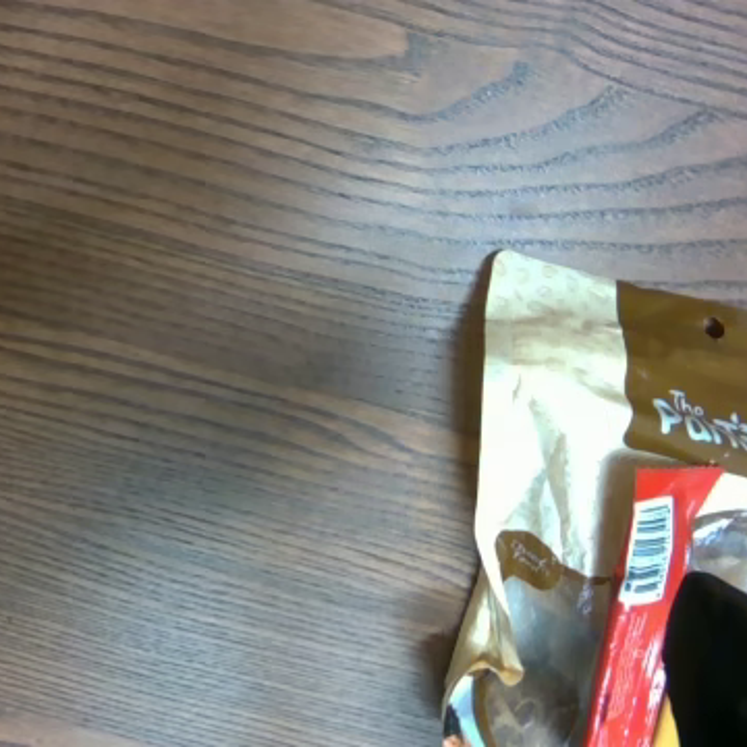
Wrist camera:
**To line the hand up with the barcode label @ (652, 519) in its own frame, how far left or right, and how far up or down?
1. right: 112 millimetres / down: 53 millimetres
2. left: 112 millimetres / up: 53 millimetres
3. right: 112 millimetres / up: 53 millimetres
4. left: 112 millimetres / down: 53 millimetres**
1. right: 112 millimetres / down: 53 millimetres

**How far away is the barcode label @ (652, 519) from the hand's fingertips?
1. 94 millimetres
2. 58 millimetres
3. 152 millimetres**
3. 152 millimetres

